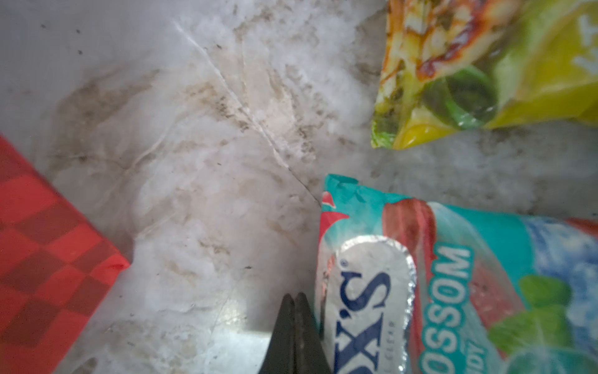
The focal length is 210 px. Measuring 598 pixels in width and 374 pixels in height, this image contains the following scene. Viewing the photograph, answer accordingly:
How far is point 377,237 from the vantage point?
0.07 meters

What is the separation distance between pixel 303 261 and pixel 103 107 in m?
0.12

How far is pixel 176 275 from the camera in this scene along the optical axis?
0.10 m

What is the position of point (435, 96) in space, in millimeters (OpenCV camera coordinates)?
(51, -30, 75)

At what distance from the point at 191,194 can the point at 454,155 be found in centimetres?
12.8

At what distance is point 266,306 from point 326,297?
46 mm

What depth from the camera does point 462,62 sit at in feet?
0.23

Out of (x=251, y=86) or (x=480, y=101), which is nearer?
(x=480, y=101)

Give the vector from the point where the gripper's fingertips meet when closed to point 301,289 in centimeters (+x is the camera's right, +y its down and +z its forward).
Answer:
(0.4, -0.3, 0.8)

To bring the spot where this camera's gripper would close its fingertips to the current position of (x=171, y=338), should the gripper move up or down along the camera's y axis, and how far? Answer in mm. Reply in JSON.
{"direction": "down", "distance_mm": 22}

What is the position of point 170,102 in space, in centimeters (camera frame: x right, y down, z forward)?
(-6.1, -3.9, 10.3)

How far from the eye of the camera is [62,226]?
2.88 inches

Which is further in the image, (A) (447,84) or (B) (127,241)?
(B) (127,241)

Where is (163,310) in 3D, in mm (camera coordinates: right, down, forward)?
(-67, 59, 106)

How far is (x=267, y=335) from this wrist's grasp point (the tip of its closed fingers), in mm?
25

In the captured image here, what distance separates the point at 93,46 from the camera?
104mm

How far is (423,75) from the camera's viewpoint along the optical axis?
0.08 metres

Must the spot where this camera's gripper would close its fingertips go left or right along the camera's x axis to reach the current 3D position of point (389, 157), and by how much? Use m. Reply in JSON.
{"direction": "right", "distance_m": 0.046}

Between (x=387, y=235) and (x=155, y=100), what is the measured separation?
0.390 ft

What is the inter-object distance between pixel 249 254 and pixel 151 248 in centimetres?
5.0

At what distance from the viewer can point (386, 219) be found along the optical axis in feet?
0.23

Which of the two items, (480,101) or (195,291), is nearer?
(480,101)

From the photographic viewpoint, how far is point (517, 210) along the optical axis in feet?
0.32

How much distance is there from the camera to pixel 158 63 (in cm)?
10.3

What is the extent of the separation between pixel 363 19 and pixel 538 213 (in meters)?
0.12
